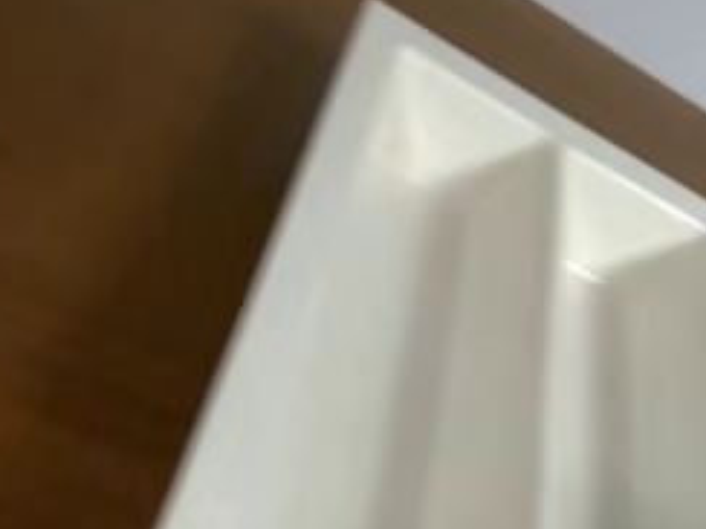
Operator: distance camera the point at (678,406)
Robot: Around 34.4 centimetres
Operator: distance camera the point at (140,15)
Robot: Around 38.9 centimetres
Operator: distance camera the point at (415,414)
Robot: Around 31.2 centimetres
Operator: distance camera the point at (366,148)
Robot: Around 31.1 centimetres
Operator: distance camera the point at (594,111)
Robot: Around 53.3 centimetres
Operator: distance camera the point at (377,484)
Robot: Around 28.5 centimetres
